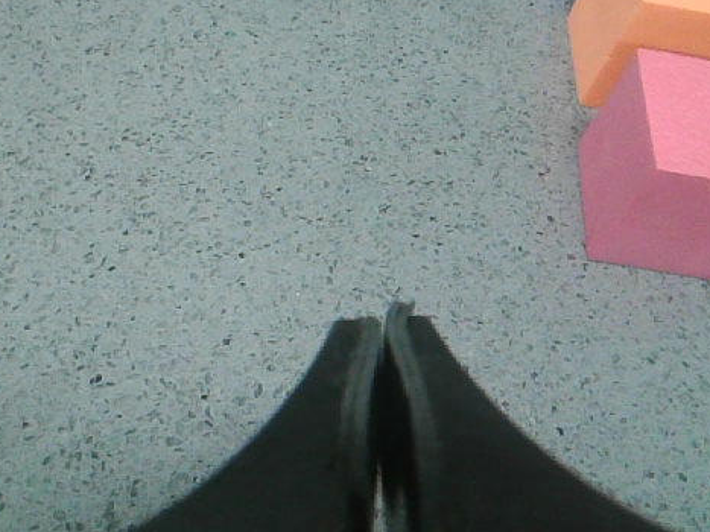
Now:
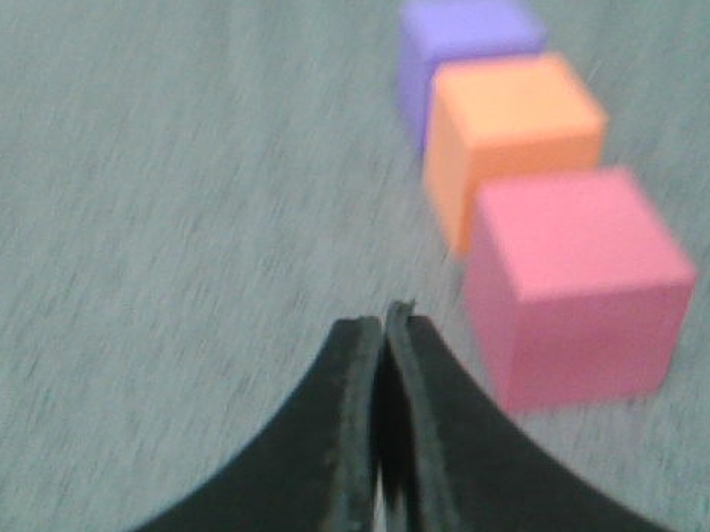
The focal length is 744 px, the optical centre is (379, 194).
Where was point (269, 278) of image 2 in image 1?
[400, 78]
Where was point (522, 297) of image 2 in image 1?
[654, 169]
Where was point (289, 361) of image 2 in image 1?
[406, 160]
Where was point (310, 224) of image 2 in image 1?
[447, 35]
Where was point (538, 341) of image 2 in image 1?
[650, 211]
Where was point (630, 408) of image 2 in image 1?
[703, 290]
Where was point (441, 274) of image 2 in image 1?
[561, 120]
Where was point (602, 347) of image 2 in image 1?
[705, 233]
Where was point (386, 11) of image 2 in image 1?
out of view
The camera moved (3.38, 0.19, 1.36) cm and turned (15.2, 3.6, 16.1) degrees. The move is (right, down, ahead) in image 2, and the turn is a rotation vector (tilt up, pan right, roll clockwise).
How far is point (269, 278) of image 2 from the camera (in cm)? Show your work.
In image 1: (400, 78)
Lens distortion: small
Corrected for the turn = (400, 78) rotated by (-15.2, -3.6, -16.1) degrees = (348, 279)
Parallax in x = 348 − 269 = 79 px
Pixels from centre = 348 − 379 = -31 px
Depth = (focal length × move right − pixels from centre × move ahead) / parallax = (744 × 3.38 − (-31) × 1.36) / 79 = (2514.72 − (-42.16)) / 79 = 2556.88 / 79 = 32.4 cm
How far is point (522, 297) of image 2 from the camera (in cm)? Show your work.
In image 1: (654, 169)
Lens distortion: small
Corrected for the turn = (654, 169) rotated by (-15.2, -3.6, -16.1) degrees = (616, 296)
Parallax in x = 616 − 522 = 94 px
Pixels from centre = 616 − 379 = 237 px
Depth = (focal length × move right − pixels from centre × move ahead) / parallax = (744 × 3.38 − 237 × 1.36) / 94 = (2514.72 − 322.32) / 94 = 2192.4 / 94 = 23.3 cm
